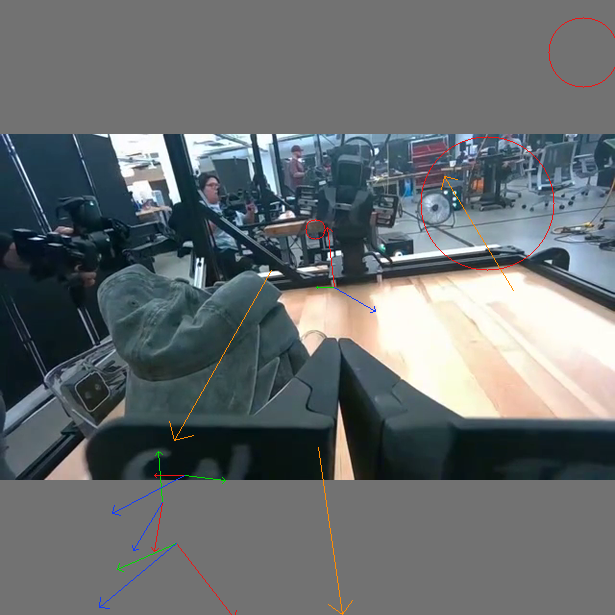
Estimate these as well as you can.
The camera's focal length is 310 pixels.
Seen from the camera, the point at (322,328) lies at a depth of 0.51 metres.
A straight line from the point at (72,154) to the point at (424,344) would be 3.19 metres long.
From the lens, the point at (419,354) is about 0.40 metres away.
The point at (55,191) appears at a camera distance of 2.35 metres.
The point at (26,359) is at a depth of 2.24 metres.
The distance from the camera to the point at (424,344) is 0.42 metres.
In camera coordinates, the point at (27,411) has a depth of 2.10 metres.
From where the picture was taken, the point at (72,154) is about 2.50 metres away.
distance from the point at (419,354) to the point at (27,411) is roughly 2.73 metres
